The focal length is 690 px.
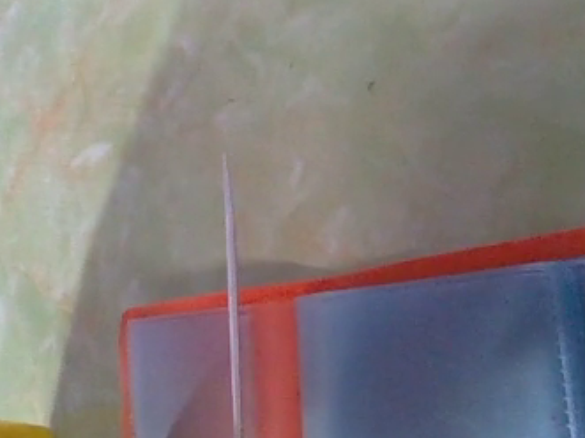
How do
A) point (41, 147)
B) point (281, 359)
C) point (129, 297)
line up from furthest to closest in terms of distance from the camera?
point (41, 147), point (129, 297), point (281, 359)

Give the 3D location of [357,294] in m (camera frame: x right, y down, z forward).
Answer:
(0.014, 0.017, 0.155)

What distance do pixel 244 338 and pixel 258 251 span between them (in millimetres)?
23

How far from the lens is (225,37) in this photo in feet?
0.658

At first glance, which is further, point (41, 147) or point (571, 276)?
point (41, 147)

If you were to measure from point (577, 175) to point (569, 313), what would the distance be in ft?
0.078

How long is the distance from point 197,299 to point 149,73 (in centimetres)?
8.1

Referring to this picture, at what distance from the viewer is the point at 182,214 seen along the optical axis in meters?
0.208

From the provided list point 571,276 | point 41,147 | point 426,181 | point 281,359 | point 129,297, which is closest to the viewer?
point 571,276

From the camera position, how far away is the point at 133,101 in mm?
236

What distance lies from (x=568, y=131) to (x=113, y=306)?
0.159m

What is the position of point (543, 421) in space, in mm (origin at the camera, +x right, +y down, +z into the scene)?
(43, 35, 121)

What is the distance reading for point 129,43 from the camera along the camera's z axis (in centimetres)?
24.1

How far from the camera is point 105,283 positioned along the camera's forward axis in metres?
0.239

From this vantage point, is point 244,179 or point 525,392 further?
point 244,179

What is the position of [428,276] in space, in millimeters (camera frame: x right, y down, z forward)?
(27, 12, 142)

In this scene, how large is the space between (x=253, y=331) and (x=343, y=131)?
5.6cm

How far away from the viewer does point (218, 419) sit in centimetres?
18.6

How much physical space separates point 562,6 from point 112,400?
0.178 m

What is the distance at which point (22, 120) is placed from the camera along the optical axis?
307 millimetres

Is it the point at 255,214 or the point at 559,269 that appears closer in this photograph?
the point at 559,269

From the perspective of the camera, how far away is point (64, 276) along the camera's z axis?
0.262m

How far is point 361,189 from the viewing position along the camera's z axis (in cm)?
15.8
